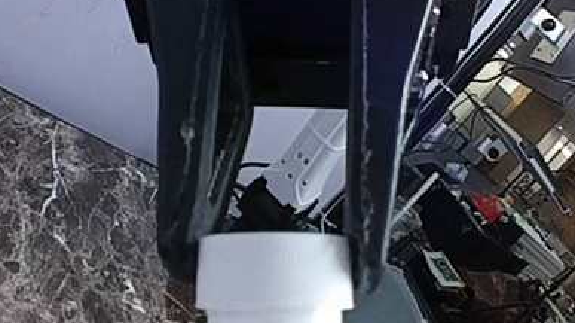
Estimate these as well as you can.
Would the cap at 250,271 make it through a 3 centimetres-wide passage? (yes/no)
yes

Find the depth of the cap at 250,271. Measure in cm. A rough figure will do. Don't use digits.
eight centimetres

